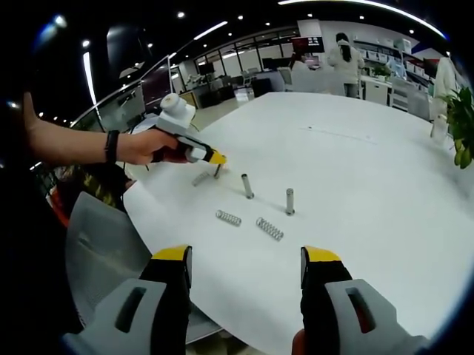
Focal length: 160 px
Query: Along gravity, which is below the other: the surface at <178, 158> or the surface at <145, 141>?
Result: surface at <178, 158>
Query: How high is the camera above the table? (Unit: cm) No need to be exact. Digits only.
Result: 24
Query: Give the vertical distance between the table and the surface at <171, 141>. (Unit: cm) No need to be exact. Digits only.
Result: 15
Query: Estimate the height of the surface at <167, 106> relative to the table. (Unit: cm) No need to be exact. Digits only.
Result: 22
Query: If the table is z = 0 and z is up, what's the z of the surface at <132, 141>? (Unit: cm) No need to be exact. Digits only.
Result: 19
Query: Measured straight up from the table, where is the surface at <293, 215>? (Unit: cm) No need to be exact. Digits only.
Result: 0
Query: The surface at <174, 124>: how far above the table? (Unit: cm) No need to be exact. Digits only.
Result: 18
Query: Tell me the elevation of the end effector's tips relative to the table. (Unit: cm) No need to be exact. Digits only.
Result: 11
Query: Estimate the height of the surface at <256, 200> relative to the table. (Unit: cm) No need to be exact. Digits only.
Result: 0
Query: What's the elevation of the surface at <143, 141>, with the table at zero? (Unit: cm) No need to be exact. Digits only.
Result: 18
